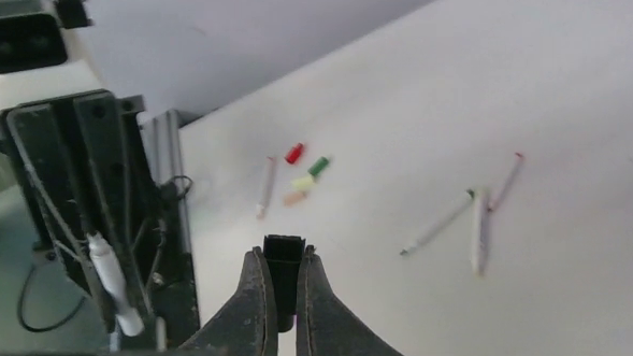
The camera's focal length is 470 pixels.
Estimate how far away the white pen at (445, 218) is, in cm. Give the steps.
Real span: about 10.7 cm
Opposite edges: (405, 255), (473, 194)
Span in the image = sqrt((473 - 405)^2 + (255 - 194)^2) = 91 px
Depth = focal length * real span / span in the image = 470 * 10.7 / 91 = 55.3 cm
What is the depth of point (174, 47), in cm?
81.8
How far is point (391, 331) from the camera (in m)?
0.48
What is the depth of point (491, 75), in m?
0.64
